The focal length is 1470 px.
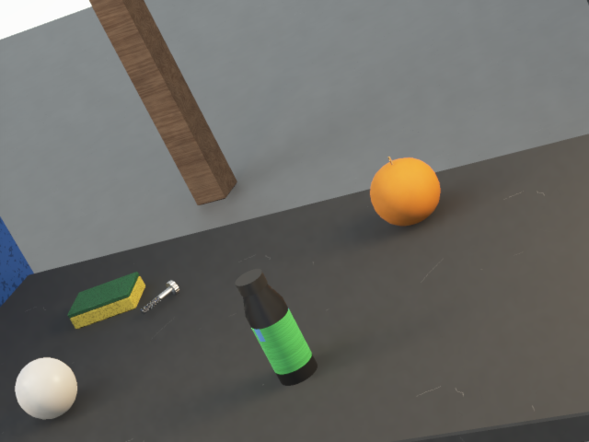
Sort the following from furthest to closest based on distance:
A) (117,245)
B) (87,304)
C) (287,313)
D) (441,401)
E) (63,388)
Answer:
(117,245)
(87,304)
(63,388)
(287,313)
(441,401)

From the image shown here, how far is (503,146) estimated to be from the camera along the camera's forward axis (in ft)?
11.23

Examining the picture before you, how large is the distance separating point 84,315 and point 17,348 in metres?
0.11

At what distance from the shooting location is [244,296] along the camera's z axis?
147.0cm

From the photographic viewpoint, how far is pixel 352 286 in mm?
1633

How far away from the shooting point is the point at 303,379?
4.898 feet

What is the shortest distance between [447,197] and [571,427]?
53.2 cm

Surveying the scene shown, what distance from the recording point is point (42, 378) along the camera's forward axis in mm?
1640

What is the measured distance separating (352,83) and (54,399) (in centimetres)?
278.0

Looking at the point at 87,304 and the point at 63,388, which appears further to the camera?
the point at 87,304

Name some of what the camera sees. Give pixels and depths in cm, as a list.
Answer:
- bottle [275,329]: 146.9 cm
- ball [46,388]: 163.7 cm

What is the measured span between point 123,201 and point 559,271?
9.652ft

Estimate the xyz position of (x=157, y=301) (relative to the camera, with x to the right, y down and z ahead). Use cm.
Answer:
(-16.9, 10.0, 181.7)

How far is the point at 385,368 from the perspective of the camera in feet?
4.73

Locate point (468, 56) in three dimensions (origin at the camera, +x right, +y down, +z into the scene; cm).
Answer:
(48.4, -45.6, 407.3)

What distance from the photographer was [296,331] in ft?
4.87

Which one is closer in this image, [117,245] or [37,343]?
[37,343]

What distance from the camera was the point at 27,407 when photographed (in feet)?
5.41
